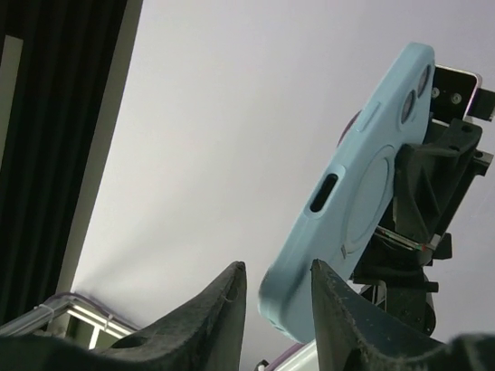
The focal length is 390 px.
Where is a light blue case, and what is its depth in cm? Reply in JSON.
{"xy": [349, 199], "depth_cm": 17.4}
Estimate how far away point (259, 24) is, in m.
0.68
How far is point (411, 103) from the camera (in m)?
0.19
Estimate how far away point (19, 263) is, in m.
2.37
